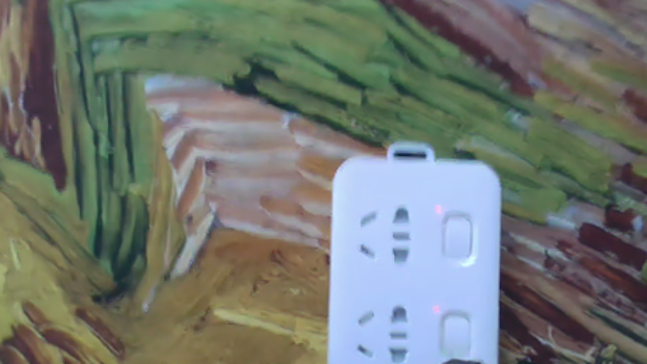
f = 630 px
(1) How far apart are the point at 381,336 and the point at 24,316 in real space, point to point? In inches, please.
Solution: I get 6.4 in.
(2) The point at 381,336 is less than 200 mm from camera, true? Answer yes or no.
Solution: no
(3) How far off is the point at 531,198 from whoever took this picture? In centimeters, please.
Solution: Somewhere near 29.5 cm.
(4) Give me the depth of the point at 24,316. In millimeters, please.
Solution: It's about 298 mm away.
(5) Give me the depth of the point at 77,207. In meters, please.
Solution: About 0.299 m.
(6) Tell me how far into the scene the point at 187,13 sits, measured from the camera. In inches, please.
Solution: Approximately 11.8 in.
